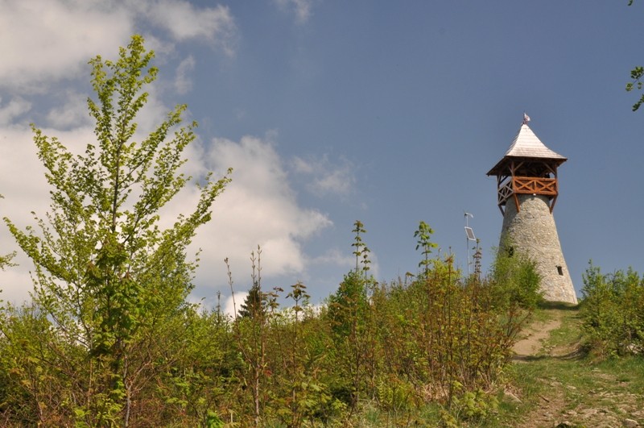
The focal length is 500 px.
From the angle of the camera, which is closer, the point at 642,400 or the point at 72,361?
the point at 72,361

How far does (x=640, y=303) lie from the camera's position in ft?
49.3

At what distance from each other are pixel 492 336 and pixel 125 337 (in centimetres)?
770

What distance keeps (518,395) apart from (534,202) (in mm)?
22168

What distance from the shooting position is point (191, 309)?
37.1 feet

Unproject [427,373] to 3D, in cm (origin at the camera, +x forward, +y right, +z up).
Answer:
(868, 184, -276)

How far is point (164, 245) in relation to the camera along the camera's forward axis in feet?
27.6

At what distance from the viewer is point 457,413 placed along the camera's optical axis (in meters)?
7.68

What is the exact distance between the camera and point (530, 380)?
36.7ft

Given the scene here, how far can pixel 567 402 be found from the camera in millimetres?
9773

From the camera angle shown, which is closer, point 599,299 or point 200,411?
point 200,411

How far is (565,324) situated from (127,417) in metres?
22.0

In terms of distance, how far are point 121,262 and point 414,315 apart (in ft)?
32.3

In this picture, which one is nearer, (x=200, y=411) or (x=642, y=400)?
(x=200, y=411)

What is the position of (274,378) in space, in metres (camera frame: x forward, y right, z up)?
(10.07, -0.95, -3.30)

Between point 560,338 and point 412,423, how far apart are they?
1481cm

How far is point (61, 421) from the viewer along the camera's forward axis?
231 inches

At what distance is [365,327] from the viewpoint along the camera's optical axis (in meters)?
9.47

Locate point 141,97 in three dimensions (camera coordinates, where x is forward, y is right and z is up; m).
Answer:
(8.19, -2.96, 1.90)

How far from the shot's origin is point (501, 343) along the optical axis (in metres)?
10.4

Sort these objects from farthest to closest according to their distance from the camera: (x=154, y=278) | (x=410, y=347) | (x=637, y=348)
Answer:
(x=637, y=348) > (x=410, y=347) > (x=154, y=278)

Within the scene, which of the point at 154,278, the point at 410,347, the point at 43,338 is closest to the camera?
the point at 43,338

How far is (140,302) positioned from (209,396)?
289cm
